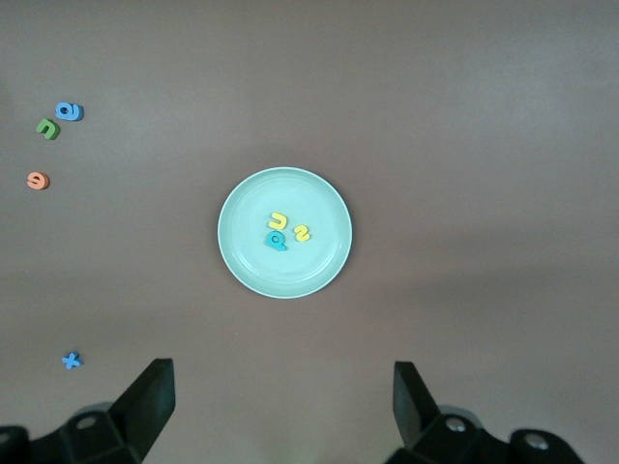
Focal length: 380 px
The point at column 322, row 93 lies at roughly 54 cm from the camera.
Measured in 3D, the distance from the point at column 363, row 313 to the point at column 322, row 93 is 34 cm.
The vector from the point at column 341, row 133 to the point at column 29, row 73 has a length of 46 cm.
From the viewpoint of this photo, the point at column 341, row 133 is 55 cm away.
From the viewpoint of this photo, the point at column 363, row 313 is 60 cm away.
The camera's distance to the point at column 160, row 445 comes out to 65 cm.
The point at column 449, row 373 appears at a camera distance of 62 cm.
